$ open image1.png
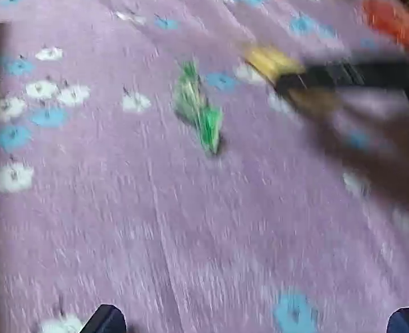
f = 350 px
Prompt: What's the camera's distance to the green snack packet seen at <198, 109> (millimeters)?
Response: 219 mm

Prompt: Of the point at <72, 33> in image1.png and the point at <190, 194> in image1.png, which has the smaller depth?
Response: the point at <190, 194> in image1.png

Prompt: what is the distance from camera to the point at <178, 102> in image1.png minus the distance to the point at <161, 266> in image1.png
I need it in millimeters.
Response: 79 mm

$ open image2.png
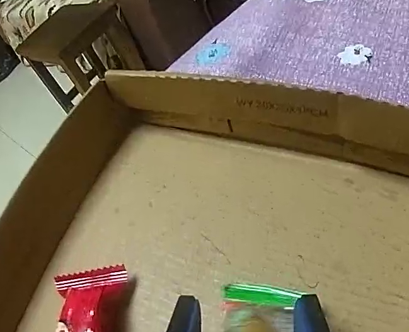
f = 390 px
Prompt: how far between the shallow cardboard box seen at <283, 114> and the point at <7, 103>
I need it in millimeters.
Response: 2302 mm

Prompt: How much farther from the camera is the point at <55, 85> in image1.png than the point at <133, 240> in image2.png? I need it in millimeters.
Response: 34 mm

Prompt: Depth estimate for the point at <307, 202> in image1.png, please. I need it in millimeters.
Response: 192 mm

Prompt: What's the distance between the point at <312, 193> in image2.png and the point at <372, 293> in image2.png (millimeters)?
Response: 53 mm

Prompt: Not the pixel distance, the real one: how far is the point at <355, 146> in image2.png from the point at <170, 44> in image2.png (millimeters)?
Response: 1245 mm

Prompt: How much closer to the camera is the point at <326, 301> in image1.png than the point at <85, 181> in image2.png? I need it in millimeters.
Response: 58 mm

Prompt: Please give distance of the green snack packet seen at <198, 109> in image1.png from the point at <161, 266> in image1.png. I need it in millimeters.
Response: 106 mm

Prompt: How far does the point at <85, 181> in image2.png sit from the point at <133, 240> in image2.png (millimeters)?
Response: 50 mm

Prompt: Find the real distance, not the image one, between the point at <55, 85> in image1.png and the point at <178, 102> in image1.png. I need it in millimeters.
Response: 83 mm

